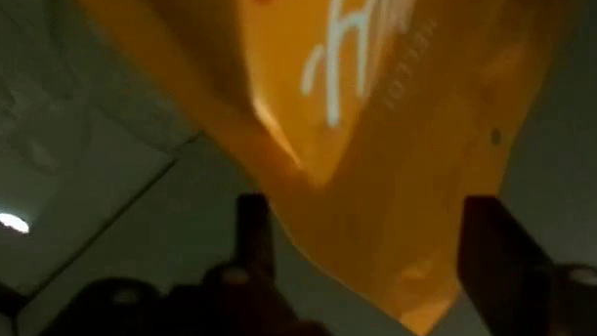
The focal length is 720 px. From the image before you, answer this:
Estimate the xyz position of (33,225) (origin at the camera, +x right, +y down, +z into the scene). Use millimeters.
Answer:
(-167, 36, 439)

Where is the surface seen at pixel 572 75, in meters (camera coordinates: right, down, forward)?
(0.119, -0.041, 0.327)

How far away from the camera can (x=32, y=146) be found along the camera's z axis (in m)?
0.410

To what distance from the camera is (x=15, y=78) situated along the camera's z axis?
0.381 meters

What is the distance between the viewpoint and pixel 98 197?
1.487 ft

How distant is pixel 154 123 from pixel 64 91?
0.064 m

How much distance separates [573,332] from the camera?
4.14 inches

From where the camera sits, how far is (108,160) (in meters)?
0.445

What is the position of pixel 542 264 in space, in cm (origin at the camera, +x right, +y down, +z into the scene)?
(4.5, 1.8, 13.8)

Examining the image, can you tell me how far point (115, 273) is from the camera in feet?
1.425

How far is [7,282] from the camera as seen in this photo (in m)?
0.454

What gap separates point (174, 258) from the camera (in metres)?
0.416

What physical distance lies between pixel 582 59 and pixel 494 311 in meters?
0.208

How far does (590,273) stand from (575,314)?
2.2cm

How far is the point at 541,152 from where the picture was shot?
12.55 inches
